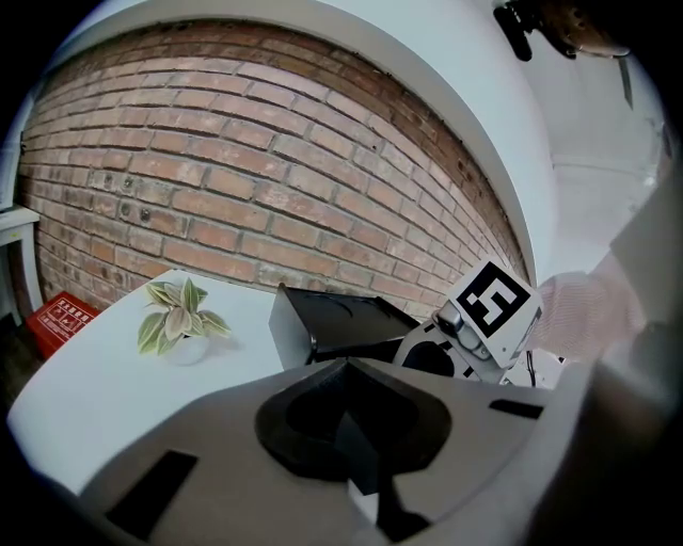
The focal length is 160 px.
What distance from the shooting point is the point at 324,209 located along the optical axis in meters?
0.361

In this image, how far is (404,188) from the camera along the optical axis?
41.5cm

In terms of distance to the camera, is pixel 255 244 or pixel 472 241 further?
pixel 472 241

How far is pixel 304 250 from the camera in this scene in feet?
1.226

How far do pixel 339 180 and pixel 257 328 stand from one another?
358 mm

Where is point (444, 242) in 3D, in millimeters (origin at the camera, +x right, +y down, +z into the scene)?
(377, -116, 534)

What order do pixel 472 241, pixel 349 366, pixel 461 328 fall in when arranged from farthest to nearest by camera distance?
pixel 472 241, pixel 461 328, pixel 349 366

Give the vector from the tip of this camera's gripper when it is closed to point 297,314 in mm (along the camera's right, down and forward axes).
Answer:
(-60, -7, 68)

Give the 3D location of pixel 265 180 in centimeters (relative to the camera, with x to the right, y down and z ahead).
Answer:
(-16.6, -20.0, 29.8)

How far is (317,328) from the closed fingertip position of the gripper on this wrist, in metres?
0.079

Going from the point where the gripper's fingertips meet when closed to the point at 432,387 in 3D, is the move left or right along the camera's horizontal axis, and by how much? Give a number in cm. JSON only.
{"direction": "right", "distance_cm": 3.2}

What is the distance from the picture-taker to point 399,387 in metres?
0.062

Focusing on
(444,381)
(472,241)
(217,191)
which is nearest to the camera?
(444,381)

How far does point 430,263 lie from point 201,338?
626 mm

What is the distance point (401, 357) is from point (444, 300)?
0.584 m

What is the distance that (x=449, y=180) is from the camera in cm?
46.3

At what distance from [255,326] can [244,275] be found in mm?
155

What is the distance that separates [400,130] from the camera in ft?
1.164

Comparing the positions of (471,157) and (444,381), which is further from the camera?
(471,157)

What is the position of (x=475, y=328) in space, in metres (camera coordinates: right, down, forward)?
(0.119, 0.050, 0.117)

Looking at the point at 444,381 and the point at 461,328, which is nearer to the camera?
the point at 444,381

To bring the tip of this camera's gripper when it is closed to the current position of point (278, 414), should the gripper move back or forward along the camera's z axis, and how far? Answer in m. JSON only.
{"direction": "back", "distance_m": 0.066}

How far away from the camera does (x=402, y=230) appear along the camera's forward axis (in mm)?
454

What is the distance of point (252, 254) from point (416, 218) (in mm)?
469

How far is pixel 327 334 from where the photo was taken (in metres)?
0.177

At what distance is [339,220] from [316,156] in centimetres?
16.1

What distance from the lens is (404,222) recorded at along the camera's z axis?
1.468 feet
